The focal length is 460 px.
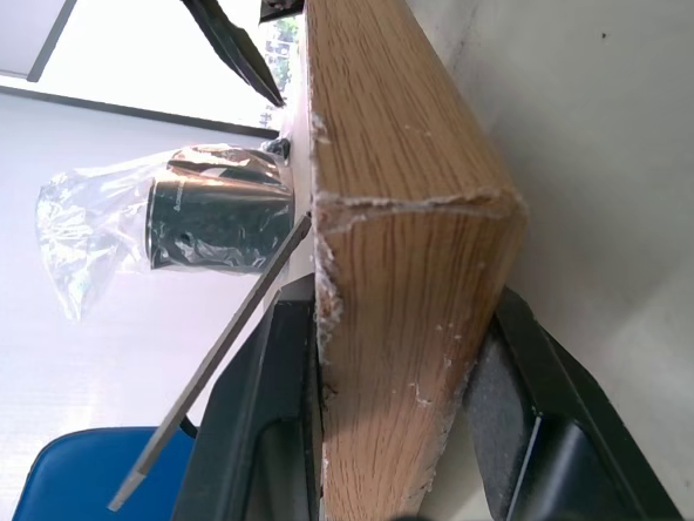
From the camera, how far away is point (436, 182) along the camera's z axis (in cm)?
6.4

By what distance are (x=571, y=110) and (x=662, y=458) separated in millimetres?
74

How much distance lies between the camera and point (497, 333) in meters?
0.076

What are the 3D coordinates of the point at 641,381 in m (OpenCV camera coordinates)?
(0.052, 0.021, 0.080)

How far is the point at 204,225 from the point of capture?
50.9cm

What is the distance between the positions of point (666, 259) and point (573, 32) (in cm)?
6.1

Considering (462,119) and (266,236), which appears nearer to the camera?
(462,119)

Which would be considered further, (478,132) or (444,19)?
(444,19)

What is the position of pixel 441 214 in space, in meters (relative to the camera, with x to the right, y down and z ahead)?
(0.012, -0.006, 0.061)

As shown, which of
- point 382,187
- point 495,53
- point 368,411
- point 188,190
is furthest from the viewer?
point 188,190

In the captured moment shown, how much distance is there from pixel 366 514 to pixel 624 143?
0.369ft

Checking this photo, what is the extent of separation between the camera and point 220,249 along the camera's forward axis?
0.526 m

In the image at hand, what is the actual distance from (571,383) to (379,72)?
6.7 cm

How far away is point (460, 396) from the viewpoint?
0.087m

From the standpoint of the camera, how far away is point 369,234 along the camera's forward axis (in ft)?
0.206

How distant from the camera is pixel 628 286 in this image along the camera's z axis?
0.083 m

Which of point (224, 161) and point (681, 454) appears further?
point (224, 161)

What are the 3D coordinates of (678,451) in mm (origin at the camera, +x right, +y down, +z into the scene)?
(55, 32, 75)

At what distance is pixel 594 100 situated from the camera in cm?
9.9

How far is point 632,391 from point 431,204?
0.054m

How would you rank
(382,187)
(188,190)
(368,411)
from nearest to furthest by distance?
1. (382,187)
2. (368,411)
3. (188,190)

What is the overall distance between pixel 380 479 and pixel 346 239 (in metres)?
0.076

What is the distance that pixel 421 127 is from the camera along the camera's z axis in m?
0.077
